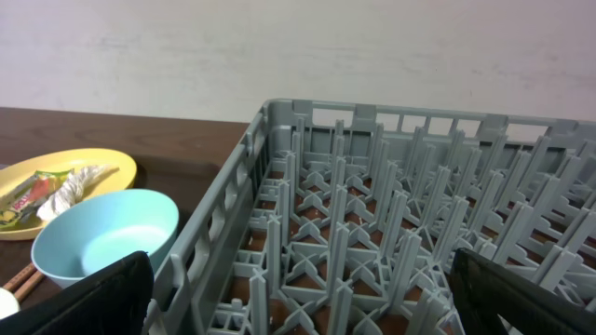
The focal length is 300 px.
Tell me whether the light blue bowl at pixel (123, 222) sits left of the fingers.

yes

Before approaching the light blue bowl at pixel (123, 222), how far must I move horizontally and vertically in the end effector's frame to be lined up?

left 7.3 inches; down 4.7 inches

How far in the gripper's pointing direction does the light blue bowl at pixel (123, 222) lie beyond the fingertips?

7.7 inches

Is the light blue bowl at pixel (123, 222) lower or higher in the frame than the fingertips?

higher

